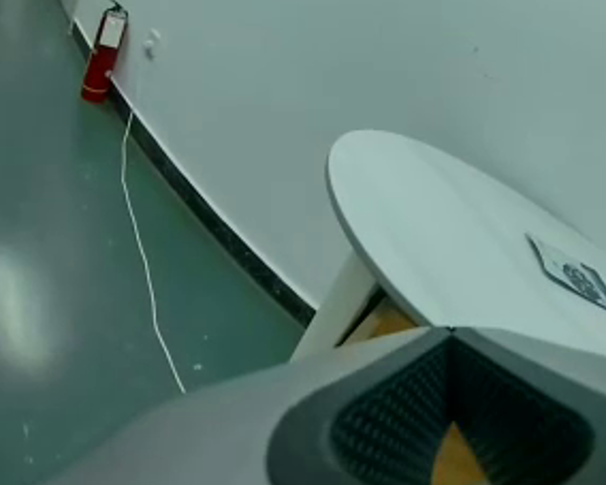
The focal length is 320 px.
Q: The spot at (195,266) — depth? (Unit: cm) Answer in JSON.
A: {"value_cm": 112.8}
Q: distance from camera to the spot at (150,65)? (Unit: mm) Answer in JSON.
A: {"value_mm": 1294}
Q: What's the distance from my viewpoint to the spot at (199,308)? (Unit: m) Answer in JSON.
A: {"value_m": 1.024}
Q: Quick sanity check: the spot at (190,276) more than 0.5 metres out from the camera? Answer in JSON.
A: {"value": true}
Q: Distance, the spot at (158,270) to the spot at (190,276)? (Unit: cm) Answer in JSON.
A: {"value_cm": 9.8}
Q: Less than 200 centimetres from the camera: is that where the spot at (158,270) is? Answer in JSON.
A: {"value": true}
